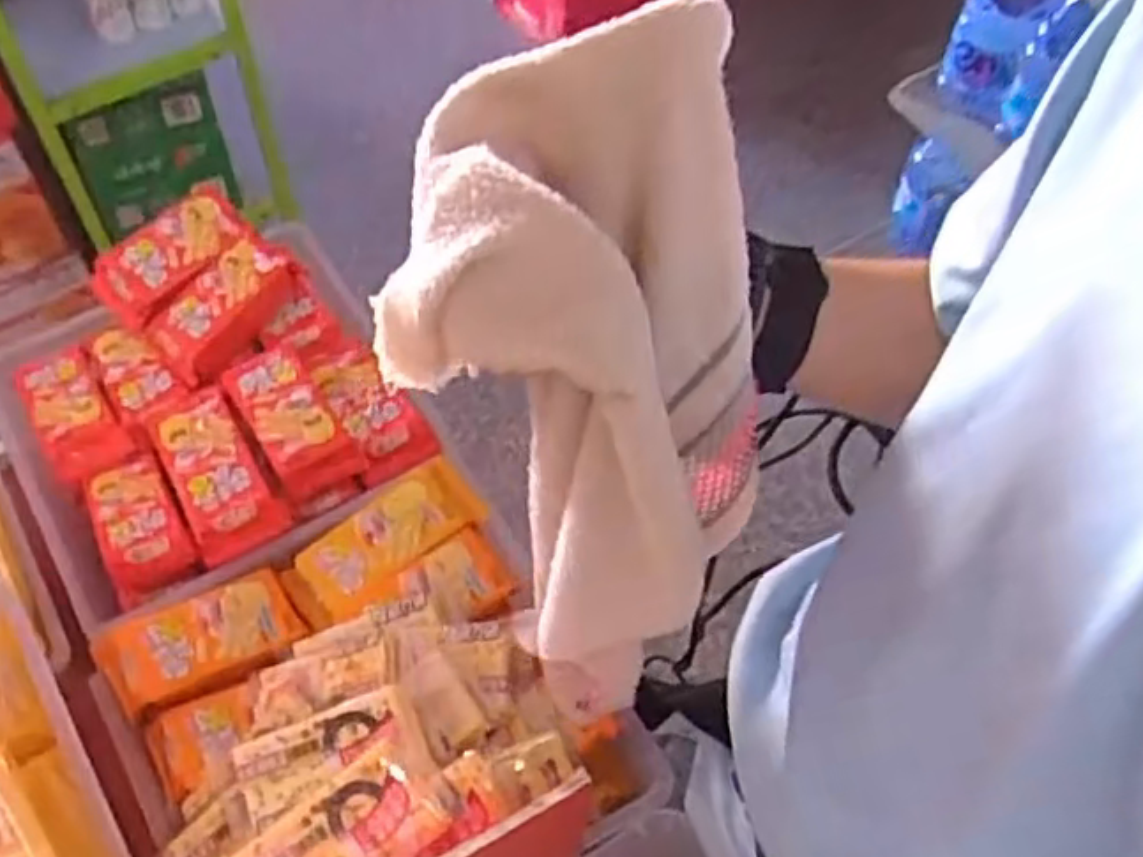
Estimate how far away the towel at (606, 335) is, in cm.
39.5
